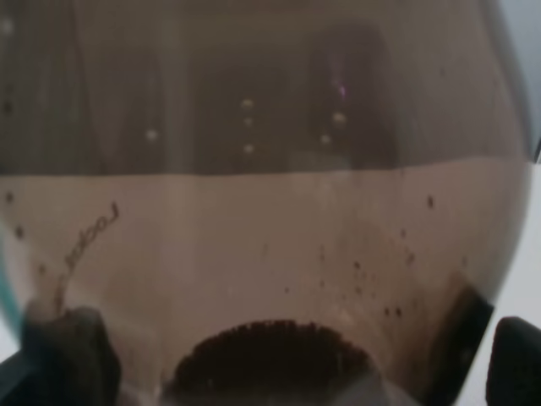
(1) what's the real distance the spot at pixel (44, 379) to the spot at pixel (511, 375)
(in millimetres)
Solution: Straight line: 89 mm.
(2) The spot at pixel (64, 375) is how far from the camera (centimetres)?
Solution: Depth: 10.2 cm.
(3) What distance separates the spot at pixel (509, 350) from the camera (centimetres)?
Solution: Its depth is about 10.4 cm.
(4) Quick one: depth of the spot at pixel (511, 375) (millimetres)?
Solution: 103 mm.
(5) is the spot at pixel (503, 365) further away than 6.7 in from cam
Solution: no
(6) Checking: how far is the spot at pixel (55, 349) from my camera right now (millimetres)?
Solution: 102 mm from the camera.
